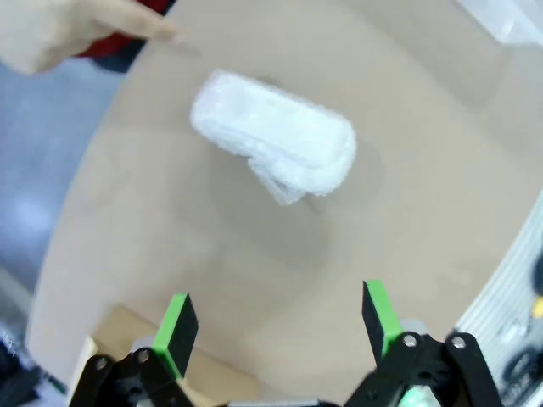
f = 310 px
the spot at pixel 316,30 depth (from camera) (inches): 12.6
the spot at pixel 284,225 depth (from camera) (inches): 14.6
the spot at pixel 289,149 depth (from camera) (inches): 10.5
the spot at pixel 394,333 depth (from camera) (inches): 3.9
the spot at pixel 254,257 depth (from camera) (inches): 14.9
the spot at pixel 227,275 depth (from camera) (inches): 15.1
